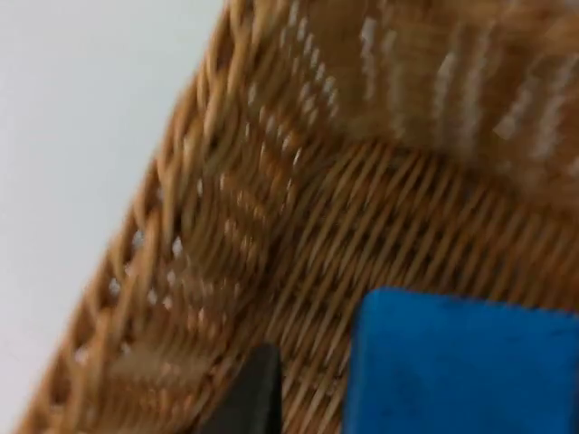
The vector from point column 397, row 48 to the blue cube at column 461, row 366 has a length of 97 mm.
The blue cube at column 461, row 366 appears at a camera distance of 137 mm.
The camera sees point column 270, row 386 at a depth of 91 mm.
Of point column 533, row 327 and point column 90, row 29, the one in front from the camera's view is point column 533, row 327.
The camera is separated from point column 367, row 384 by 137 mm.
